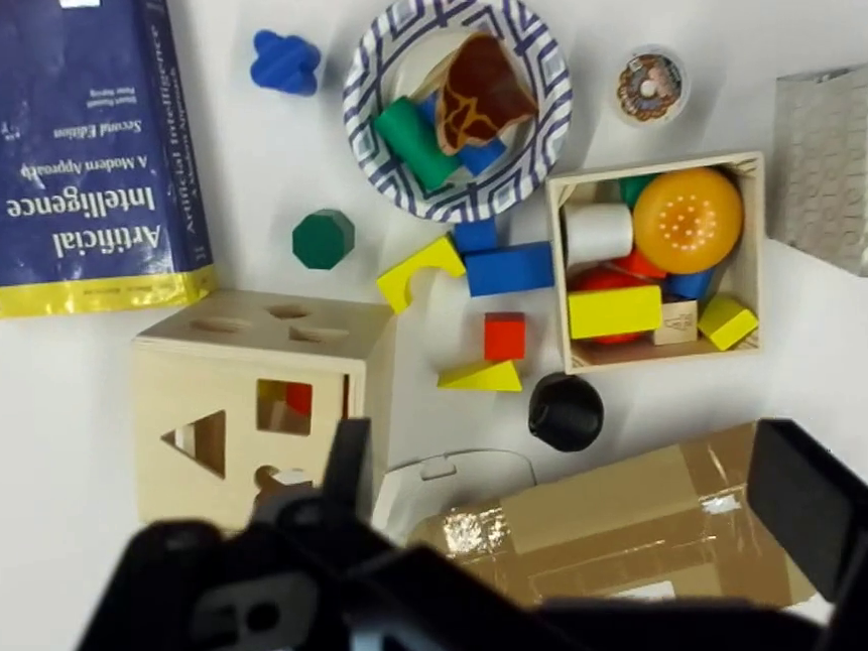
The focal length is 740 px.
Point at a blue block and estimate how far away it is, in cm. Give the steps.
Location: (513, 268)
Opposite edges: (467, 275), (552, 263)
Span in the image = √((552 − 467)² + (275 − 263)²) = 86 px
Physical span ≈ 5.9 cm
Distance = focal length × physical span / span in the image = 740 × 5.9 / 86 = 50.8 cm
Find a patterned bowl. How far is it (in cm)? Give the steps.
Location: (418, 31)
Opposite edges: (343, 111), (571, 111)
Span in the image = 571 − 343 = 228 px
Physical span ≈ 14.9 cm
Distance = focal length × physical span / span in the image = 740 × 14.9 / 228 = 48.4 cm
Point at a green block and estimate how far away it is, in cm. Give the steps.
Location: (325, 230)
Opposite edges: (300, 259), (347, 217)
Span in the image = √((347 − 300)² + (259 − 217)²) = 63 px
Physical span ≈ 4.4 cm
Distance = focal length × physical span / span in the image = 740 × 4.4 / 63 = 51.7 cm
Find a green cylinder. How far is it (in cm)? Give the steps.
Location: (405, 129)
Opposite edges: (387, 108), (446, 179)
Span in the image = √((446 − 387)² + (179 − 108)²) = 92 px
Physical span ≈ 6.0 cm
Distance = focal length × physical span / span in the image = 740 × 6.0 / 92 = 48.3 cm
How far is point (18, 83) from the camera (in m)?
0.49
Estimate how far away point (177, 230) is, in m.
0.51
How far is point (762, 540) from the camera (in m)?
0.54
